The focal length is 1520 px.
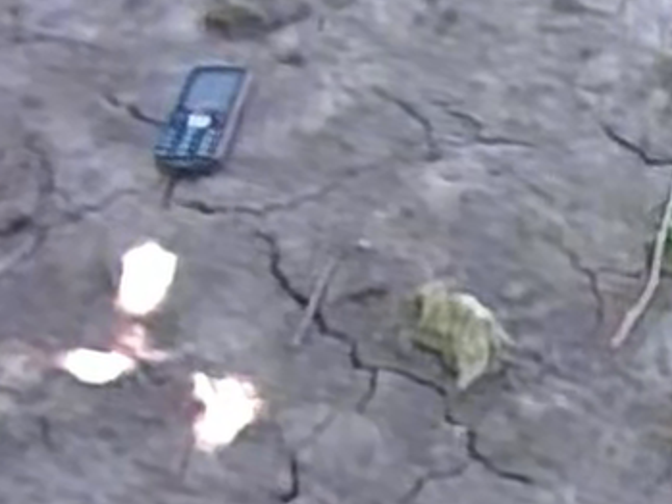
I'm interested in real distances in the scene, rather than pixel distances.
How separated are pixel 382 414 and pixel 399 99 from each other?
345 mm

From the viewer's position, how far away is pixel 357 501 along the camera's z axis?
3.160 ft

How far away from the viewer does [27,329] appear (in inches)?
45.08

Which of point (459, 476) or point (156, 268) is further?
point (156, 268)

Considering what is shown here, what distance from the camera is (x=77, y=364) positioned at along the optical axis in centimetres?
111.2

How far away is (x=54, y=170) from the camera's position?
1.264 m

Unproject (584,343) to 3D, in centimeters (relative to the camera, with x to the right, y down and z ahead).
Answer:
(16.8, 6.2, 103.2)

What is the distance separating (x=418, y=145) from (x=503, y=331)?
227 millimetres

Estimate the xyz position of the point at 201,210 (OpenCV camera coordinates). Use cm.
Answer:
(-10.6, -3.3, 119.1)

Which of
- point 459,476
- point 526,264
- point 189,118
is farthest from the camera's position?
point 189,118

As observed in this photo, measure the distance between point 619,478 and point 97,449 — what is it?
1.148 ft

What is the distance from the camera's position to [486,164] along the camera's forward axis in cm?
117.5

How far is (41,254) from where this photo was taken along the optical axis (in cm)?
120.2

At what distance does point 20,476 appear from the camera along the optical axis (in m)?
1.024

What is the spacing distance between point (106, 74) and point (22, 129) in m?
0.107

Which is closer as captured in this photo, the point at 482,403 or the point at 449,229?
the point at 482,403

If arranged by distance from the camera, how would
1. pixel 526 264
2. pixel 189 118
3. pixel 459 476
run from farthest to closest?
pixel 189 118 → pixel 526 264 → pixel 459 476

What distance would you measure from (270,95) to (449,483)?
468 mm

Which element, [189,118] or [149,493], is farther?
[189,118]

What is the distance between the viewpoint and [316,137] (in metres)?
1.252

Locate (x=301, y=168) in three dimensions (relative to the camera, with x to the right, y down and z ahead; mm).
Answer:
(-28, -67, 1215)

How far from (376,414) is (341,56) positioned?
0.422m

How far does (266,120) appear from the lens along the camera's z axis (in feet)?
4.167
